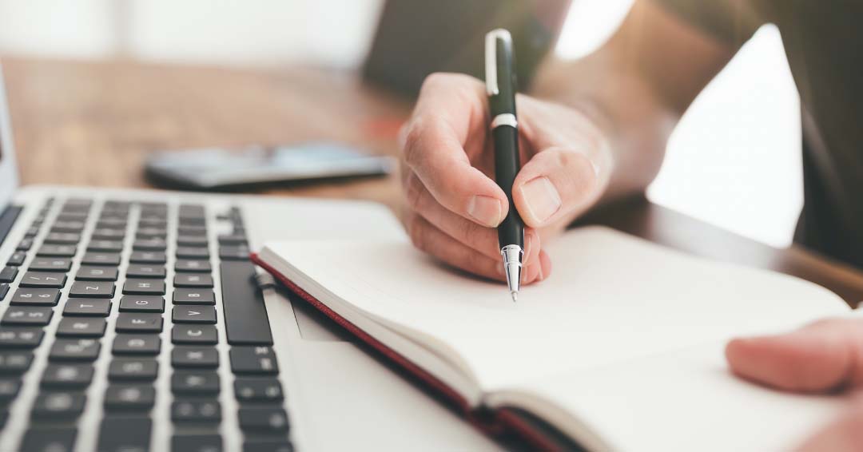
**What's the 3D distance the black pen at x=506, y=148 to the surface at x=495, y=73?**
Estimated: 6.2cm.

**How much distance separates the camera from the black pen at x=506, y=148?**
It's 43.2cm away.

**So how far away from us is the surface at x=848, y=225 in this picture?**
Somewhere near 60.1cm.

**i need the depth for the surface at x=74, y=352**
It's about 32.3cm away.

